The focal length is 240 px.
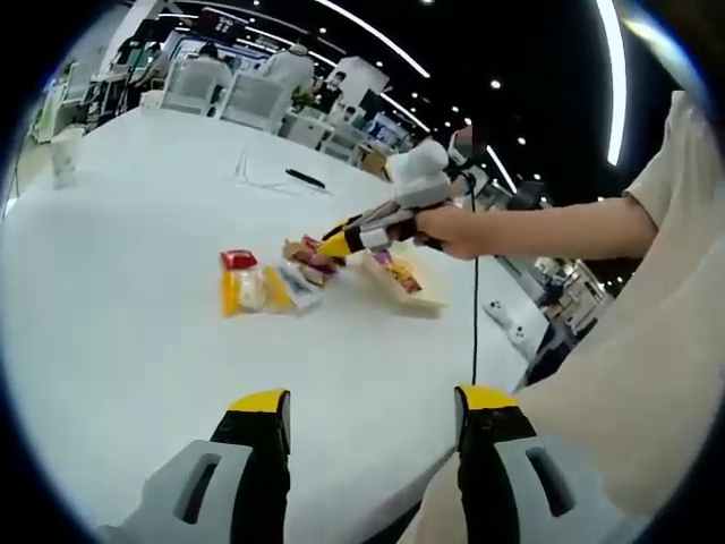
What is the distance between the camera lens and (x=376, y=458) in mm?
179

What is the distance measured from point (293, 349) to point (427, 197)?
8.83 inches

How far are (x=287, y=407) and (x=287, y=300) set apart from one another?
0.546ft

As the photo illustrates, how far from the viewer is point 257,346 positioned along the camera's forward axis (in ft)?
0.672

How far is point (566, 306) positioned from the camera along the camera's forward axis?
404.2 centimetres

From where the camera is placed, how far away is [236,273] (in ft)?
0.813

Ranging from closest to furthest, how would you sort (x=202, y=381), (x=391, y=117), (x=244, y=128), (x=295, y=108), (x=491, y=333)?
(x=202, y=381) → (x=491, y=333) → (x=244, y=128) → (x=295, y=108) → (x=391, y=117)

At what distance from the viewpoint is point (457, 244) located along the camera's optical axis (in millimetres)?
287

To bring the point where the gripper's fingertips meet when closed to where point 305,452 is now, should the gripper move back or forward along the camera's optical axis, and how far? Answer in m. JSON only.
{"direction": "forward", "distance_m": 0.028}

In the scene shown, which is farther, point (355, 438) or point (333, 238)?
point (333, 238)

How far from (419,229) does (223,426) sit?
27.7 centimetres

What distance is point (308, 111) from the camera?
8.466ft

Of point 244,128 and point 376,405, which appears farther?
point 244,128

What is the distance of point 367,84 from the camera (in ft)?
14.087

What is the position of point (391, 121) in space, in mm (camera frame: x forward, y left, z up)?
(4658, -528, 3583)

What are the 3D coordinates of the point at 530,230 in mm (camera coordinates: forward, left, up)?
(246, -202, 59)

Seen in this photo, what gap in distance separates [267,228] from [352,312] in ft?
0.616

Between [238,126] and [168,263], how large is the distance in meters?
0.850

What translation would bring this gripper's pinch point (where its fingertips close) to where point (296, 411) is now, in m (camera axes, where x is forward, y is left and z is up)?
(0.053, 0.060, -0.065)

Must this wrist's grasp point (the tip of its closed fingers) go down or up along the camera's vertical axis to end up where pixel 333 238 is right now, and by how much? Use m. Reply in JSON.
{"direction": "up", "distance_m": 0.102}

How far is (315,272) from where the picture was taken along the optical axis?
329mm

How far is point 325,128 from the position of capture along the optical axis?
2433 millimetres

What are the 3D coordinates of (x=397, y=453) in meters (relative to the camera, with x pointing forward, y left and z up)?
(0.193, -0.029, -0.175)

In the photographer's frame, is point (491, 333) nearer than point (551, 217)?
No

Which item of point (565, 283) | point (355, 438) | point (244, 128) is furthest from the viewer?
point (565, 283)

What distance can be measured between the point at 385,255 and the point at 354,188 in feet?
1.462

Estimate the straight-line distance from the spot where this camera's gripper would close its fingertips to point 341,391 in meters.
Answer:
0.117
